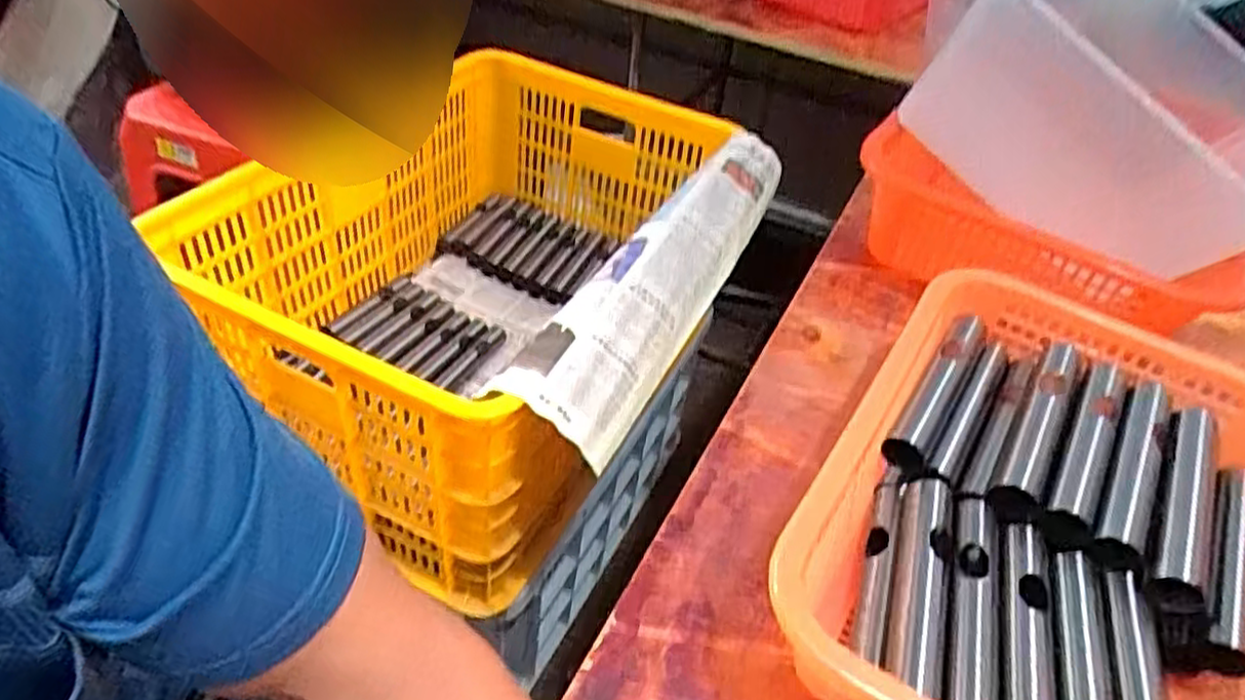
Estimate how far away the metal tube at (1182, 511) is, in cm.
43.8
